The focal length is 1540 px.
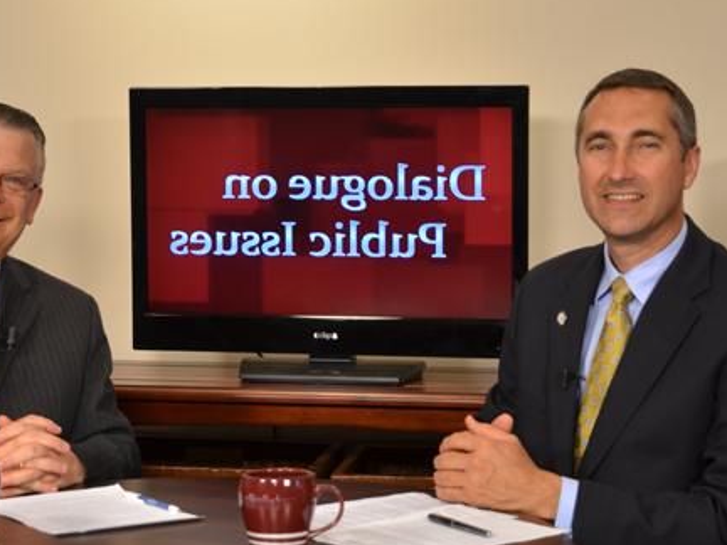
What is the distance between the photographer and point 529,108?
408 cm

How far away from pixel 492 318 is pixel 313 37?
96cm

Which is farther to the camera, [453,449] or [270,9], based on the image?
[270,9]

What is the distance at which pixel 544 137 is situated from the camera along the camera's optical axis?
4.23 metres

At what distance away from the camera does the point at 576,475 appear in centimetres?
269

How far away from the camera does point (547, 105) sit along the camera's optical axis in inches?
166

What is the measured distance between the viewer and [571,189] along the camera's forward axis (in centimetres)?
423

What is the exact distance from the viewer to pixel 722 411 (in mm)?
2532

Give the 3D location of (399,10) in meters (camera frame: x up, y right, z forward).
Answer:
(0.73, 0.10, 4.28)

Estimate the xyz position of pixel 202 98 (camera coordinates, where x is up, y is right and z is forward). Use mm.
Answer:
(463, -427, 4082)

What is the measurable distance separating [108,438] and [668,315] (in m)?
1.12

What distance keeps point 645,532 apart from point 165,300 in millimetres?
2048

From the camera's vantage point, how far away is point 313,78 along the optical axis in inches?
170

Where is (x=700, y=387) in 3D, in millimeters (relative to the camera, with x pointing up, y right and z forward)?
(-190, 554, 2556)

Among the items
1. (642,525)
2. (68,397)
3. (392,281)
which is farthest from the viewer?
(392,281)

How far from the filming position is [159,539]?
7.08 feet

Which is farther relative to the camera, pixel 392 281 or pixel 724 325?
pixel 392 281

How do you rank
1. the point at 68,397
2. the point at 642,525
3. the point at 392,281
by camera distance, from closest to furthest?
the point at 642,525, the point at 68,397, the point at 392,281

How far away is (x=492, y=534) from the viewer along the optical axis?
2.21 m

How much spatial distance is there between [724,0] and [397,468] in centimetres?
151

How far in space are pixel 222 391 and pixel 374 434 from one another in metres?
0.73

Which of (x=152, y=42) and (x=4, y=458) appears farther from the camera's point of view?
(x=152, y=42)

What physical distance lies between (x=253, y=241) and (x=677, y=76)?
1.21 meters
